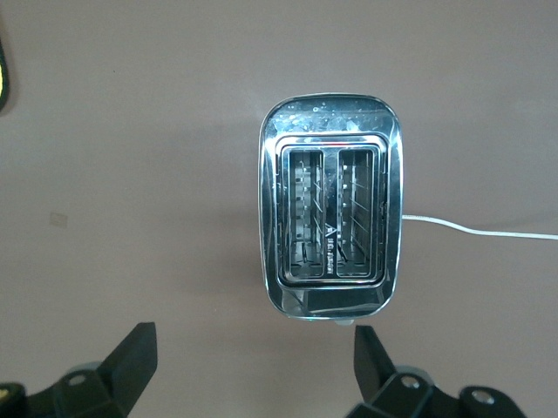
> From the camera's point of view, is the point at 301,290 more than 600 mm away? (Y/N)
N.
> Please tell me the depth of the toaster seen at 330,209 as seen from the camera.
365 mm.
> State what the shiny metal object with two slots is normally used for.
It is used for toasting slices of bread.
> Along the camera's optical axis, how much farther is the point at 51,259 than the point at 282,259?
197 mm.
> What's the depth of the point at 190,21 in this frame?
507 mm.
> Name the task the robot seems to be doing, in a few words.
Possibly approaching a toaster
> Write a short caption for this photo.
A shiny two-slot toaster sits on a plain surface in front of a pair of black gripper fingers.
